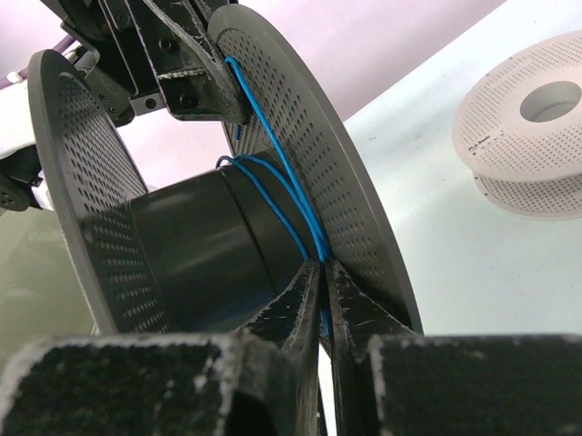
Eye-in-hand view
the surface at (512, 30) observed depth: 55.8 cm
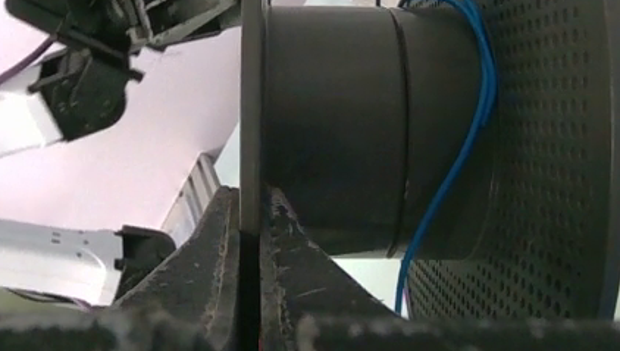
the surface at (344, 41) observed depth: 18.3 cm
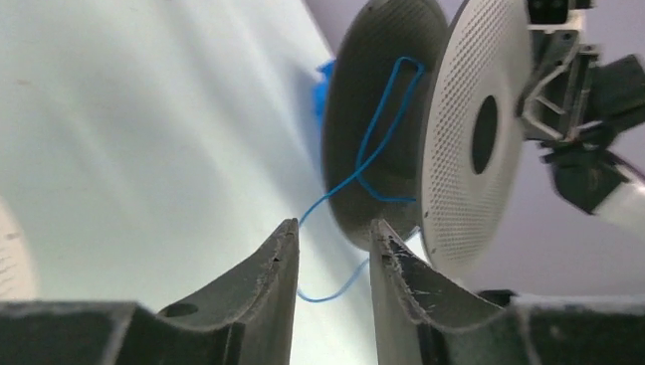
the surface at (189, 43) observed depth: 48.0 cm
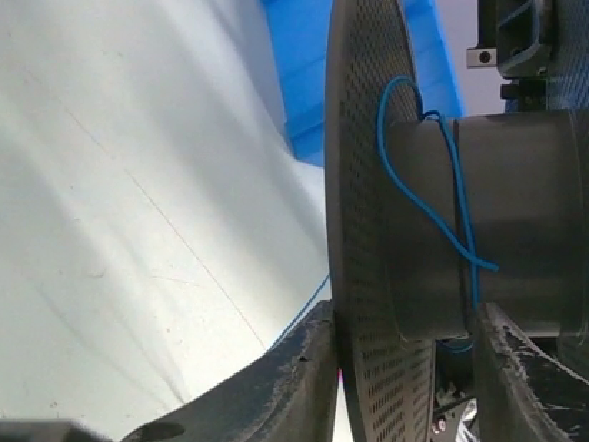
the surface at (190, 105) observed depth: 47.0 cm
